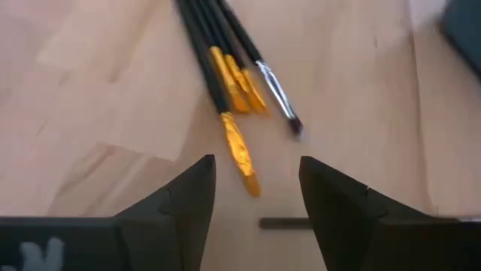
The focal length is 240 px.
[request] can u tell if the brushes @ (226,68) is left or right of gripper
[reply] Pretty sure it's left.
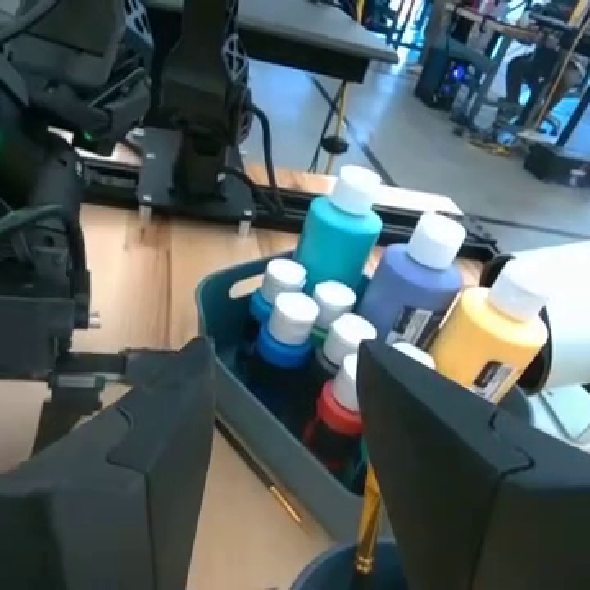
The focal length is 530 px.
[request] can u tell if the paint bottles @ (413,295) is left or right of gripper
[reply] Pretty sure it's right.
